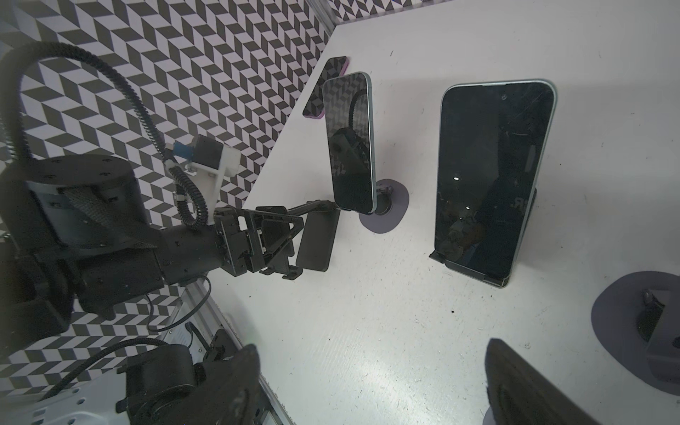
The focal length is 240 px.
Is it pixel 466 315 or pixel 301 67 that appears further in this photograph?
pixel 301 67

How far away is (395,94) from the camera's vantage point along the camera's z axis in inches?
16.97

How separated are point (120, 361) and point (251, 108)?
2.090 ft

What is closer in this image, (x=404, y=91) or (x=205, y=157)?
(x=205, y=157)

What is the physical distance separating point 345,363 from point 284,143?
1.526 feet

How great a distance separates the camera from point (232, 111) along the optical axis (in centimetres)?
56.0

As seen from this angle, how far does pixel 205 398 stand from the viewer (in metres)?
0.063

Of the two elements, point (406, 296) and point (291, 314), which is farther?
point (291, 314)

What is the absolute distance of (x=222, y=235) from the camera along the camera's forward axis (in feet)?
0.872

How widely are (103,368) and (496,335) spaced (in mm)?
796

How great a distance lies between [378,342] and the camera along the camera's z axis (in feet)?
1.009

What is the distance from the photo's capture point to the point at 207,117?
52.8 cm

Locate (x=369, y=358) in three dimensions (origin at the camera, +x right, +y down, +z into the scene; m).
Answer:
(0.008, 0.164, 0.308)

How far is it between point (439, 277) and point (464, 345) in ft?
0.240

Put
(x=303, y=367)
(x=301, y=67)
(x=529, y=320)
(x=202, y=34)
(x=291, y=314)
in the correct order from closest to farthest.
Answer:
(x=529, y=320) → (x=303, y=367) → (x=291, y=314) → (x=202, y=34) → (x=301, y=67)

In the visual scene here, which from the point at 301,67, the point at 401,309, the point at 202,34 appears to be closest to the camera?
the point at 401,309

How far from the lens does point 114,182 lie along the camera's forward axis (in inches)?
7.56

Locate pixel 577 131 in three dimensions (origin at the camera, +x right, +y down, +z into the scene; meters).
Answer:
(0.242, -0.098, 0.267)

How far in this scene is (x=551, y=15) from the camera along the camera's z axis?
32.5 centimetres

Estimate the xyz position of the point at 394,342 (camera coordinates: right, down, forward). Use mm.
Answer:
(39, 140, 298)

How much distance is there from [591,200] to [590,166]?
3.6cm

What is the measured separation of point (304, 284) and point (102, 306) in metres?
0.235

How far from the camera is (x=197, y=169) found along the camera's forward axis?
26.4cm
